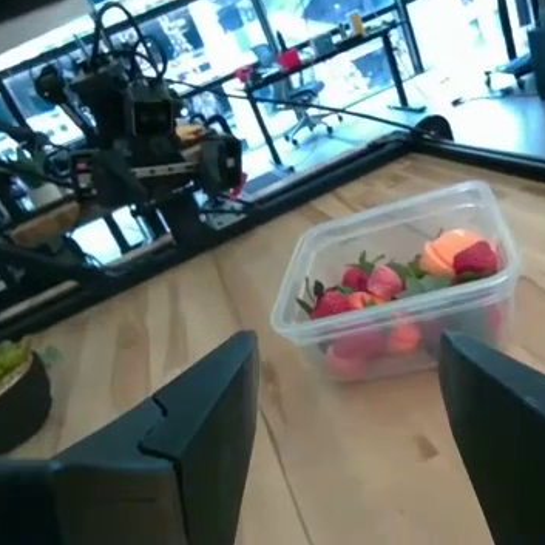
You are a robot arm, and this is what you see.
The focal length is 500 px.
Input: What's the sideways correction so the jaws line up with the red strawberry seen at <476, 261>? Use meters.
Output: right by 0.109 meters
Input: Would the hand remain short of the red strawberry seen at <476, 261> following a 0.2 meters forward move along its axis? True or false?
Output: true
